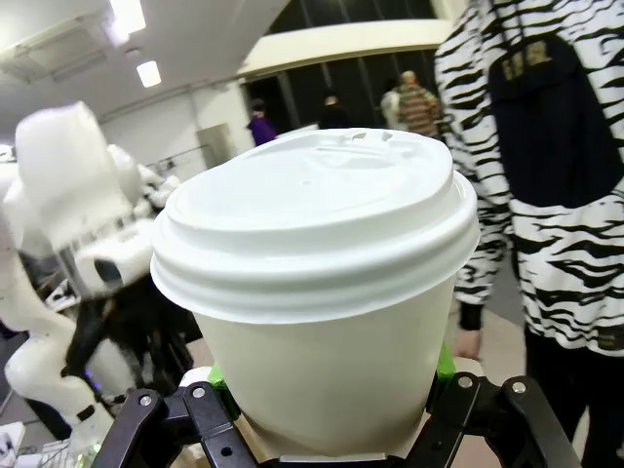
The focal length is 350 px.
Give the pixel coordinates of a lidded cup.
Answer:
(322, 253)

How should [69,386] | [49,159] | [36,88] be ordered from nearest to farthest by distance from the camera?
[49,159], [69,386], [36,88]

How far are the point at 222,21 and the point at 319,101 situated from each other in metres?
3.291

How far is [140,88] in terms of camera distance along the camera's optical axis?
425.2 cm

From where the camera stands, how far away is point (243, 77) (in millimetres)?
5574

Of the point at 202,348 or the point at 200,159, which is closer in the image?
the point at 202,348

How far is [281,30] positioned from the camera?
5349 millimetres

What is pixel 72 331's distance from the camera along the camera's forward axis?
70.8cm

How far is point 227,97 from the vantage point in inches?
220.27

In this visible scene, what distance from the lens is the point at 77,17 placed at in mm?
1601

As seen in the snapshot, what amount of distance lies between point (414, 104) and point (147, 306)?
4.077 meters

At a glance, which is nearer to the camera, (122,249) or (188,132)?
(122,249)

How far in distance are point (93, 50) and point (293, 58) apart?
393.3 cm

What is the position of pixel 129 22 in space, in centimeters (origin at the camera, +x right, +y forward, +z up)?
(-140.7, 209.3, 168.1)

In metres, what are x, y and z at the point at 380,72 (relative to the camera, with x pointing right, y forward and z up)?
(1.304, 6.151, 3.222)

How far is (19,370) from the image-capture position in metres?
0.540

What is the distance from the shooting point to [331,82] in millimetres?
5995

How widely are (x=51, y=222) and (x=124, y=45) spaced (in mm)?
3192
